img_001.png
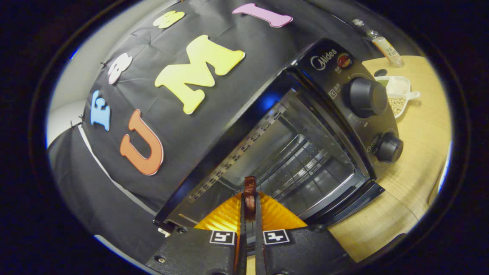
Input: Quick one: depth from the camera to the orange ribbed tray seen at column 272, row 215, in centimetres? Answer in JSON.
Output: {"result_cm": 8.7}
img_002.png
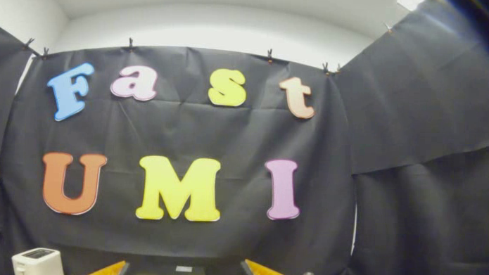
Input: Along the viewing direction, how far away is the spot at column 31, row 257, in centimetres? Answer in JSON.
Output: {"result_cm": 39.9}
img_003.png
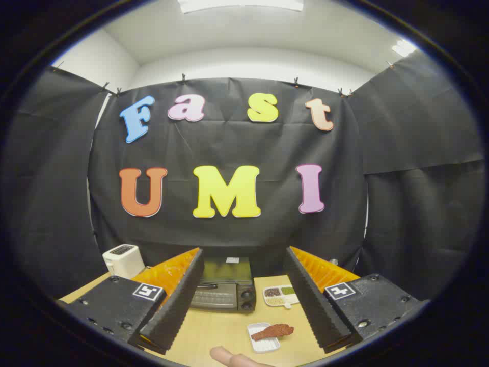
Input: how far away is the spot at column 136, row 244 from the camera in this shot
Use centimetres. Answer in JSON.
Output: {"result_cm": 73.5}
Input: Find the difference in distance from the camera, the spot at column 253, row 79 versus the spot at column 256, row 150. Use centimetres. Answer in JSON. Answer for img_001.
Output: {"result_cm": 12.0}
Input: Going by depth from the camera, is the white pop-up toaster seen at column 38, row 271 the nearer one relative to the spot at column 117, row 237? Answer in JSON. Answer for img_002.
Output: {"result": true}
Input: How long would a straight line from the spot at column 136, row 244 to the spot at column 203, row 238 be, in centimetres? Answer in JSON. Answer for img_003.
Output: {"result_cm": 42.5}
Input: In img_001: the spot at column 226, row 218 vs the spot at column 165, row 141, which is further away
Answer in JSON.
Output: {"result": "spot at column 165, row 141"}
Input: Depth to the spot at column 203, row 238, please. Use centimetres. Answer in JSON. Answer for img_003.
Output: {"result_cm": 78.5}
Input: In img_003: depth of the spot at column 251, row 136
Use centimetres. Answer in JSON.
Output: {"result_cm": 88.2}
